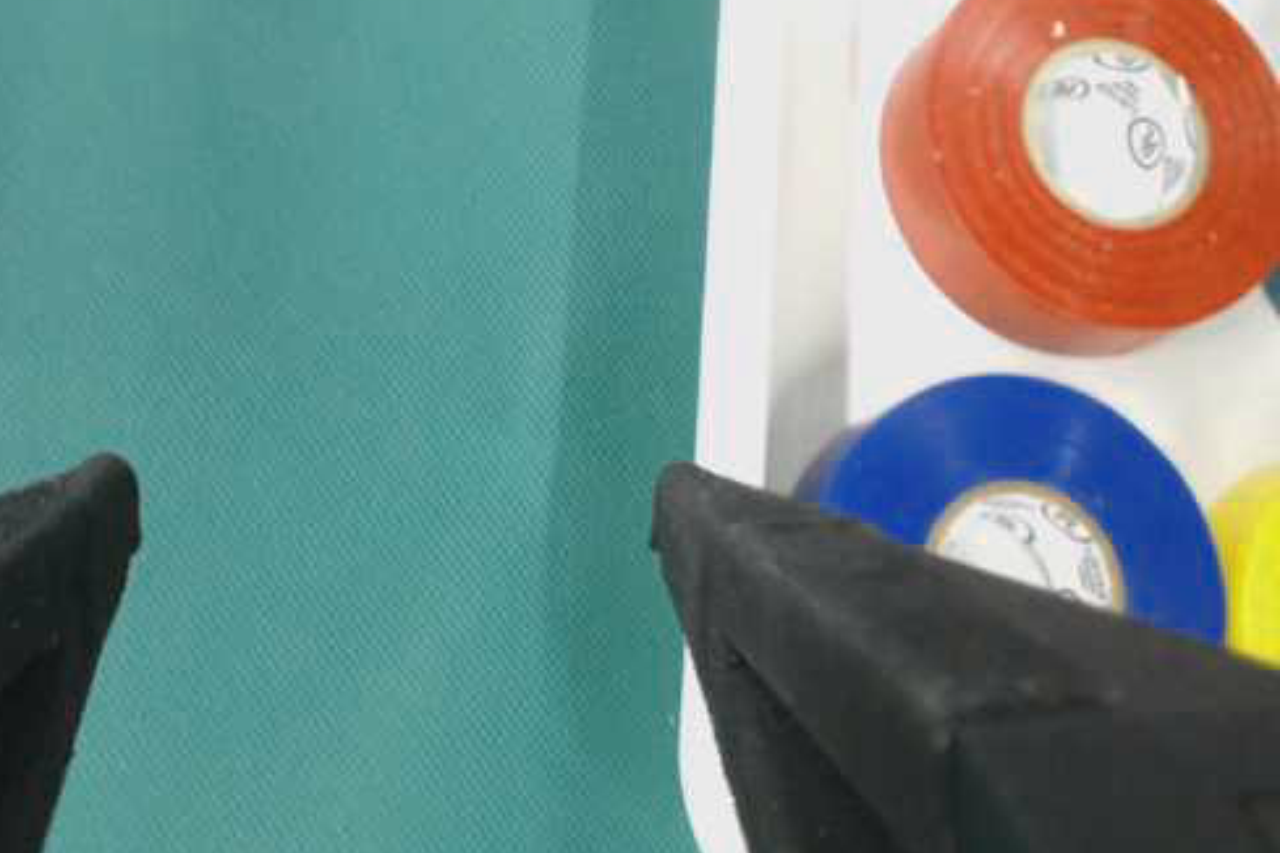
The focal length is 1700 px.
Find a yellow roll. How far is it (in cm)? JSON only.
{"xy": [1247, 516], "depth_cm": 30.3}
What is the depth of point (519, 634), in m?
0.287
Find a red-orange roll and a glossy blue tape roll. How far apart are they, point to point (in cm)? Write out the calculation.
Red-orange roll: pixel (1079, 137), depth: about 31.0 cm
Glossy blue tape roll: pixel (1003, 472), depth: about 28.9 cm
Offset in the image plane: about 6.4 cm
Depth offset = 31.0 - 28.9 = 2.1 cm
Distance = sqrt(offset in the image plane^2 + depth offset^2) = sqrt(6.4^2 + 2.1^2) = 6.7 cm
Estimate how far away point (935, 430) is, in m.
0.289
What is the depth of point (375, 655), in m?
0.281
